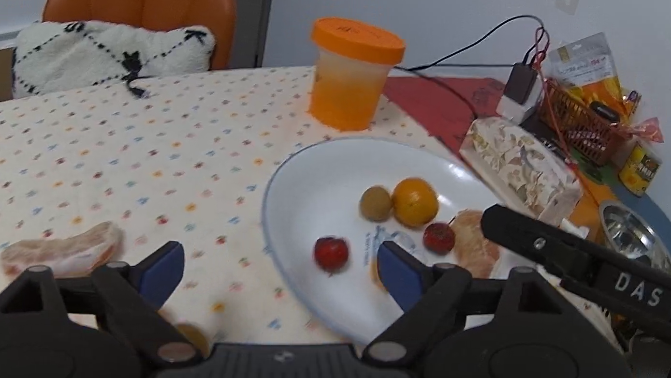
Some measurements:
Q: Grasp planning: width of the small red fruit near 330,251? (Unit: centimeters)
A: 2.3 cm
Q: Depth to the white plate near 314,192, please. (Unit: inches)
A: 10.6 in
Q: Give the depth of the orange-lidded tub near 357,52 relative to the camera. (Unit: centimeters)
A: 33.3 cm
